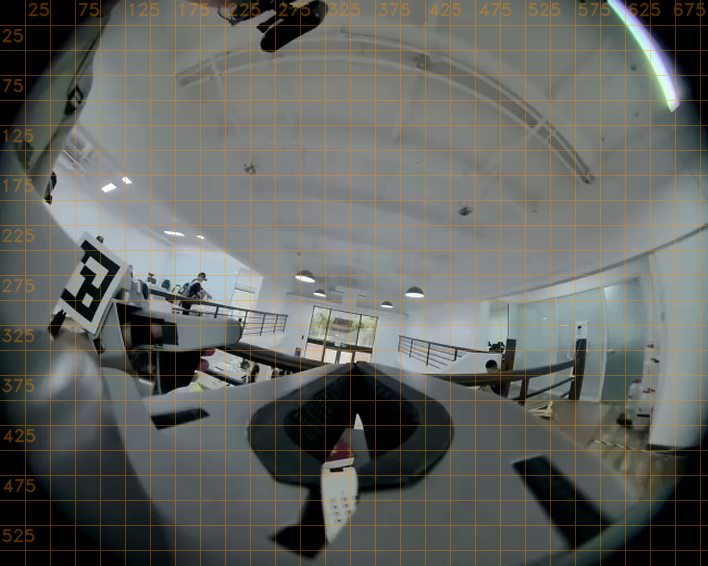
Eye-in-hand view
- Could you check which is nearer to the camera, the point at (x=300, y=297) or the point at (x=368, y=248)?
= point at (x=368, y=248)
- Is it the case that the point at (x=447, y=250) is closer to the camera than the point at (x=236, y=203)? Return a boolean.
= false
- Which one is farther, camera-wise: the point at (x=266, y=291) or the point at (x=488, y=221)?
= point at (x=266, y=291)
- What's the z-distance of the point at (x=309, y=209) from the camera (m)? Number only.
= 3.75
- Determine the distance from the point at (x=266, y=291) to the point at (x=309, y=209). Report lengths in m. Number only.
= 3.66
